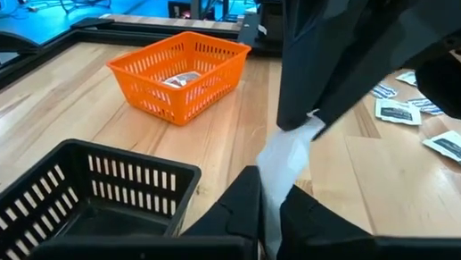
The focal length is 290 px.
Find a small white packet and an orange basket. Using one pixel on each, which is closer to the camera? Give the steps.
Small white packet: pixel (448, 144), depth ≈ 32.8 cm
Orange basket: pixel (196, 52), depth ≈ 44.4 cm
Comparison: 32.8 < 44.4
Closer to the camera: small white packet
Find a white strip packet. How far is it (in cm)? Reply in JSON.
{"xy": [398, 113], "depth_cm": 38.1}
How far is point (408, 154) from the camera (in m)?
0.32
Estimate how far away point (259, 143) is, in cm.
32.1
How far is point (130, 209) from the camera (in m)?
0.24
